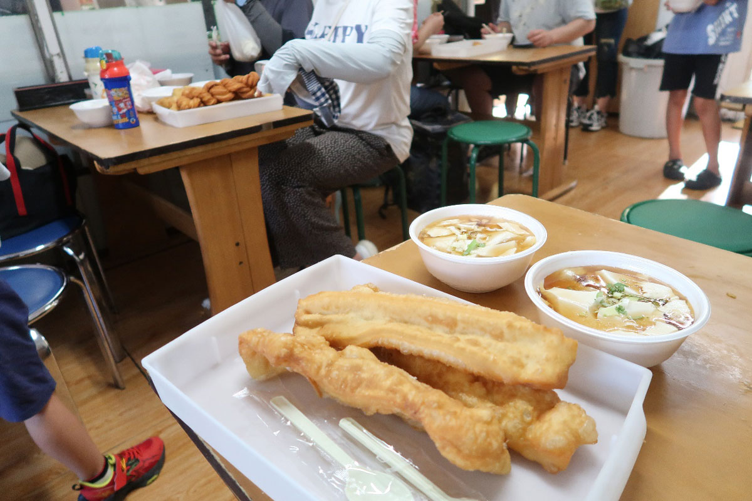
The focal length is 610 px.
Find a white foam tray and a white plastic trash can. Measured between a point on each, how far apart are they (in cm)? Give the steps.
White foam tray: at (218, 110), depth ~ 143.3 cm
White plastic trash can: at (642, 98), depth ~ 346.9 cm
Difference across the image ~ 195.5 cm
Depth difference = 346.9 - 143.3 = 203.6 cm
Straight-line distance = sqrt(difference across the image**2 + depth difference**2) = sqrt(195.5**2 + 203.6**2) = 282.3 cm
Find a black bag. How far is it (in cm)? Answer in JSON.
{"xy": [432, 163], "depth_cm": 239.2}
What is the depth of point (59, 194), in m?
1.62
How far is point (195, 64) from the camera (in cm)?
239.2
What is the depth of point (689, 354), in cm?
68.6
